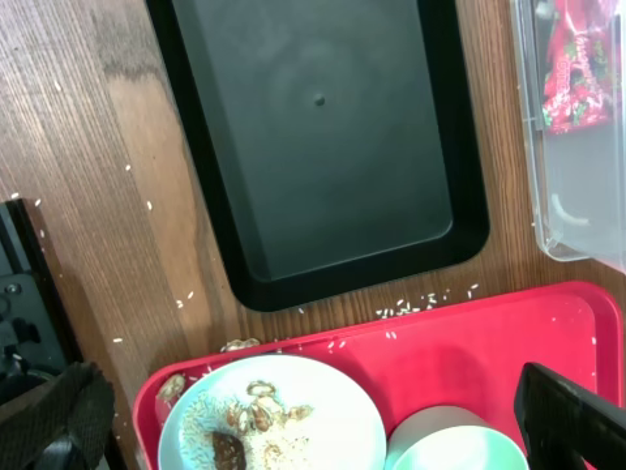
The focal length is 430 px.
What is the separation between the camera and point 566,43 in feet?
0.991

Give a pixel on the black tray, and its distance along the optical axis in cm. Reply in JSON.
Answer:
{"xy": [327, 144], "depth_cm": 31.8}

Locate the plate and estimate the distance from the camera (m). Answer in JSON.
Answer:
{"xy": [269, 418], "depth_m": 0.350}

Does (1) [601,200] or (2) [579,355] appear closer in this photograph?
(1) [601,200]

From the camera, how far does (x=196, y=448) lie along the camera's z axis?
0.345 m

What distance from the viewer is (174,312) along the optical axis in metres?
0.336

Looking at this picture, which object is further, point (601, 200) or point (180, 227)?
point (180, 227)

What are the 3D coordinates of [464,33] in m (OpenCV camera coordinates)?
(0.113, -0.149, 0.312)

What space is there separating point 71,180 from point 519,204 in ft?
1.140

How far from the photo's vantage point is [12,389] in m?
0.311

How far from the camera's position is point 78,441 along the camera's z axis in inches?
3.31

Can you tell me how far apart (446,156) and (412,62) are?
74 millimetres

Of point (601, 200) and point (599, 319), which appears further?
point (599, 319)

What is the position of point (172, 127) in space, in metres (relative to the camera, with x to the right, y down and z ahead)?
(-0.102, -0.079, 0.309)

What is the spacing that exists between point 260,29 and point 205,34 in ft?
0.126

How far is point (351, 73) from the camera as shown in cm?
30.9

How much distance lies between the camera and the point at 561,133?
1.058 feet

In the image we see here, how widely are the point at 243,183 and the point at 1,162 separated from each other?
174 mm

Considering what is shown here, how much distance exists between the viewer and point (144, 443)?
34.0 cm
